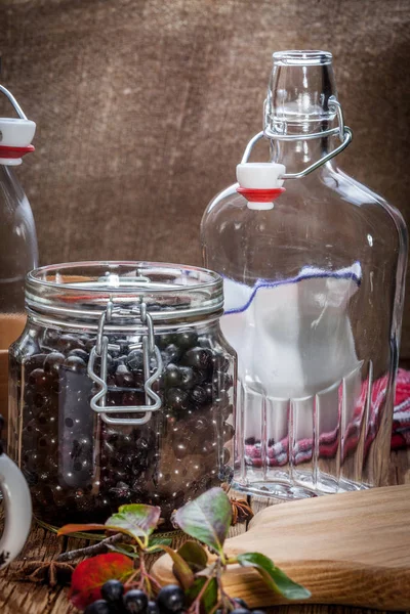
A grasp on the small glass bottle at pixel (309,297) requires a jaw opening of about 3.6 inches.
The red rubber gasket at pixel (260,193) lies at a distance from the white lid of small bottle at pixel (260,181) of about 0.3 inches.
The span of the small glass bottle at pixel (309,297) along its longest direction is 9.1 inches.
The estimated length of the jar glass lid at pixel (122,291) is 3.7 inches.
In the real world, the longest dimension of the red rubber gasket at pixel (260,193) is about 1.0 inches.
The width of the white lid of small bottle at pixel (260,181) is 0.9 inches.
